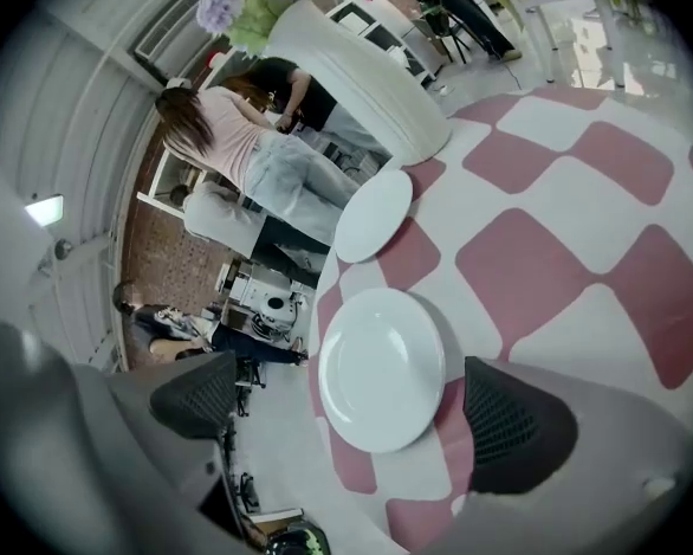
Q: Can you tell how much farther the camera is from pixel (188, 175) than from pixel (400, 217)? Answer in mm.
A: roughly 961 millimetres
Q: How far does the camera sit from pixel (500, 305)? Answer in mm.
A: roughly 99 millimetres
Q: How far does the camera sit from pixel (185, 309)? Answer in mm.
A: roughly 2135 millimetres
Q: Distance of pixel (418, 168) from the lens? Answer in mm.
A: roughly 206 millimetres
